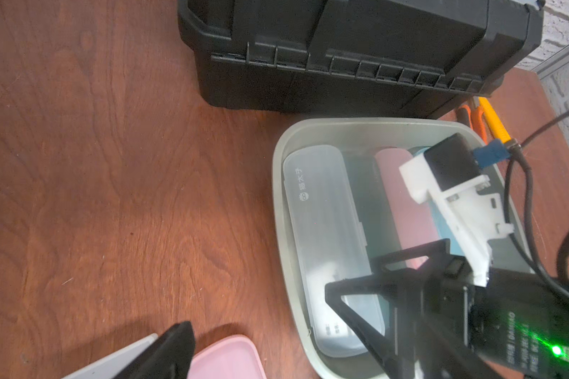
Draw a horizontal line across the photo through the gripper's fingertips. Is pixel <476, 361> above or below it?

Below

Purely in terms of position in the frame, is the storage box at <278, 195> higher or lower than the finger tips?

Higher

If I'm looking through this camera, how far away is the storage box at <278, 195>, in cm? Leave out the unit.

23.3

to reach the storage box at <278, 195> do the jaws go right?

No

